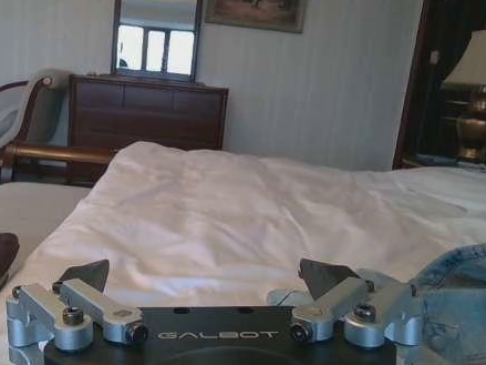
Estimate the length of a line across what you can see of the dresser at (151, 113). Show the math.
Physical size ≈ 113.1 cm
Edges: (70, 110), (224, 116)
Apparent size = √((224 - 70)² + (116 - 110)²) = 154 px
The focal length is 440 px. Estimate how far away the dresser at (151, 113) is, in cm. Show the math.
Distance = focal length × physical size / apparent size = 440 × 113.1 / 154 = 323.1 cm
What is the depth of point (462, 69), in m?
2.409
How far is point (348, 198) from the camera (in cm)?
123.9
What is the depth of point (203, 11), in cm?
353.4
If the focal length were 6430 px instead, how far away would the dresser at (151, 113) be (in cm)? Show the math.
Distance = focal length × physical size / apparent size = 6430 × 113.1 / 154 = 4722.3 cm
